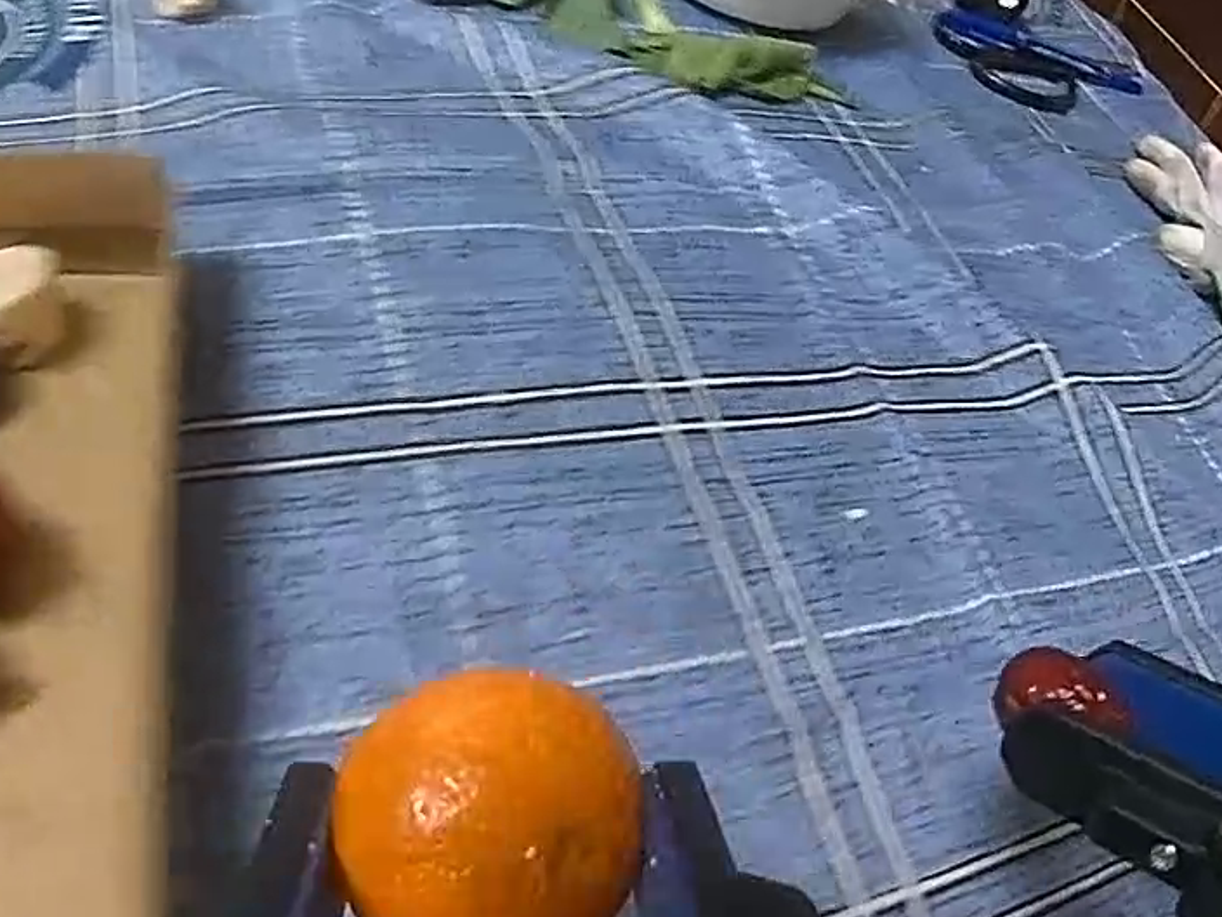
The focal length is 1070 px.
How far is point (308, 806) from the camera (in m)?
0.107
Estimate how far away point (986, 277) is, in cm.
37.0
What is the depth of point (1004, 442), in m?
0.314
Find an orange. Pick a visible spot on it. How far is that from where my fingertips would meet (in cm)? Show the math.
Where the fingertips would meet: pixel (482, 793), depth: about 13.1 cm
Orange: pixel (486, 804), depth: about 9.9 cm
Forward = object depth - fingertip depth = 9.9 - 13.1 = -3.2 cm
Right of the fingertips: about 0.1 cm
Down from the fingertips: about -0.7 cm
Distance = sqrt(forward^2 + right^2 + down^2) = sqrt((-3.2)^2 + 0.1^2 + (-0.7)^2) = 3.3 cm
